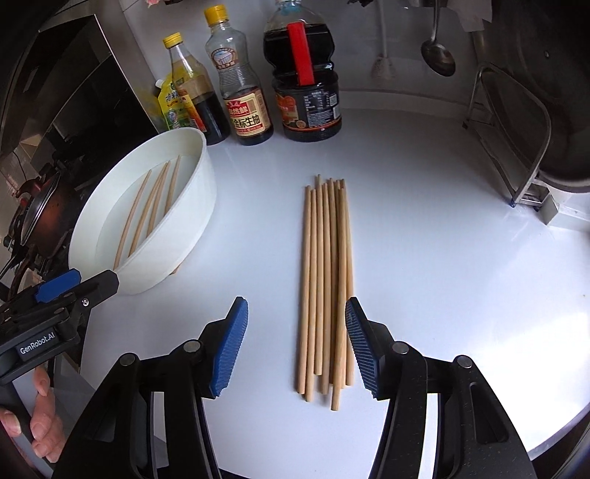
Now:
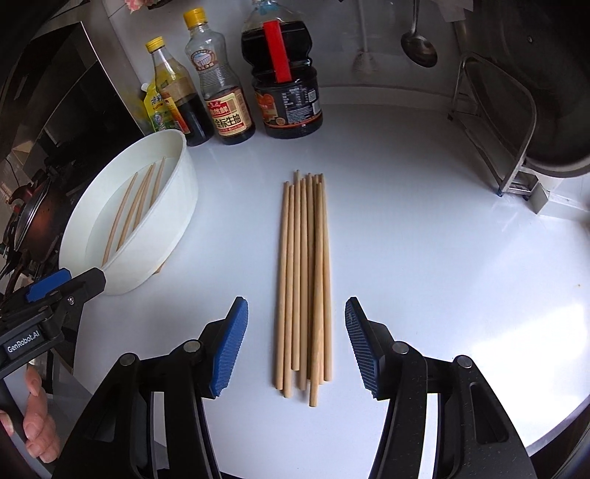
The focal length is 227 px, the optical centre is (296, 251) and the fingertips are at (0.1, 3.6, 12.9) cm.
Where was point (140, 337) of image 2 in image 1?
[150, 337]
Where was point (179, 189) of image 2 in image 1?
[199, 190]
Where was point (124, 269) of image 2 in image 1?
[138, 270]
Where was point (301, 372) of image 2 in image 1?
[324, 376]
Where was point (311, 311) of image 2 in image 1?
[334, 316]
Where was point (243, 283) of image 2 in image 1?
[263, 287]
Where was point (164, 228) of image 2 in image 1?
[182, 229]
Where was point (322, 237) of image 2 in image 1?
[345, 243]
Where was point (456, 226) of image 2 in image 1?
[469, 235]
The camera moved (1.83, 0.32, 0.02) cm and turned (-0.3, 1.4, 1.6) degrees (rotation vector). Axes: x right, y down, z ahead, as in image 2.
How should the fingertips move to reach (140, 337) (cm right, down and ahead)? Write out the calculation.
Same point in image 1: (150, 337)
Lens distortion: too large to triangulate
Depth by eye ≈ 21.5 cm
Right of the camera ≈ -19.1 cm
Down from the camera ≈ 10.6 cm
From the fingertips = (right, down, depth) - fingertips = (-19.1, 10.6, 21.5) - (0.1, 3.6, 12.9) = (-19.2, 7.0, 8.6) cm
If I closed now, would that point be between the fingertips? no
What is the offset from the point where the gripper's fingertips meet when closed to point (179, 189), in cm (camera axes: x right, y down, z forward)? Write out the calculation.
Same point in image 1: (199, 190)
Lens distortion: too large to triangulate
Depth by eye ≈ 23.3 cm
Right of the camera ≈ -13.6 cm
Down from the camera ≈ -7.1 cm
From the fingertips = (right, down, depth) - fingertips = (-13.6, -7.1, 23.3) - (0.1, 3.6, 12.9) = (-13.7, -10.7, 10.4) cm
If I closed now, would that point be between the fingertips? no
